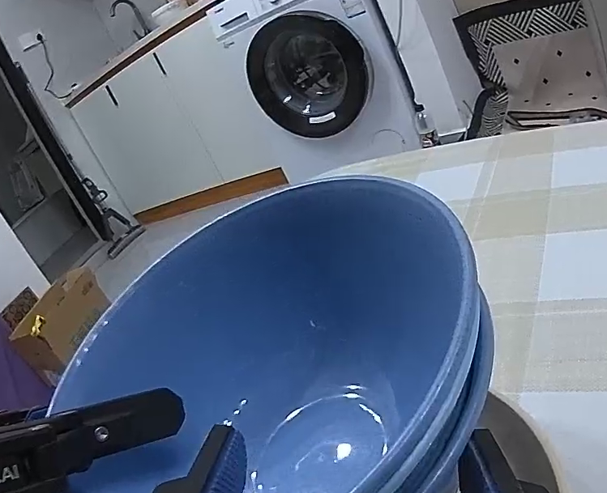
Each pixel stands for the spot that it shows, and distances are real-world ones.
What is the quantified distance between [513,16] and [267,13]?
1.091m

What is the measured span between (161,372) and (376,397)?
97 mm

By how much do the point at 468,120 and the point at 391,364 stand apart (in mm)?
1874

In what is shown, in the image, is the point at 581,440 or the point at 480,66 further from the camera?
the point at 480,66

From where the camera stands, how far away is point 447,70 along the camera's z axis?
1.775m

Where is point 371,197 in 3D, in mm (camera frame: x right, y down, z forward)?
(25, -18, 184)

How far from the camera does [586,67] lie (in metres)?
1.908

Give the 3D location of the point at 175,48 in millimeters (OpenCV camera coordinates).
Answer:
(-634, -975, 2246)

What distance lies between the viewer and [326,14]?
5.695ft

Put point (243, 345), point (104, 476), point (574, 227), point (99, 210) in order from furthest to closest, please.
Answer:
point (99, 210), point (574, 227), point (243, 345), point (104, 476)

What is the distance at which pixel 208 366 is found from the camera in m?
0.217

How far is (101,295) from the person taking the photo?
1700 mm

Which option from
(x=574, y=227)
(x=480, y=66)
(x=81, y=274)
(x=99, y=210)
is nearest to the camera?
(x=574, y=227)

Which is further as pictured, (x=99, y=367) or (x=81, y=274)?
(x=81, y=274)

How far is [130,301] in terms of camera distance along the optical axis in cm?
22.1

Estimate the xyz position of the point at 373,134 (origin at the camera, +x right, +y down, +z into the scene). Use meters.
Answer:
(0.272, -0.453, 1.956)

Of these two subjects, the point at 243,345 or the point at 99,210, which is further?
the point at 99,210

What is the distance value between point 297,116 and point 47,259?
221.8cm

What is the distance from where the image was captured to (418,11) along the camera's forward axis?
1.628 metres

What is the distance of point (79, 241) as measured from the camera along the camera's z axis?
3.299m

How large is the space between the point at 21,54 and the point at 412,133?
243.8cm

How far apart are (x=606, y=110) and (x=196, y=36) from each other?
179.9cm

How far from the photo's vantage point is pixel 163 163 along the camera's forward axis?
2.760 meters
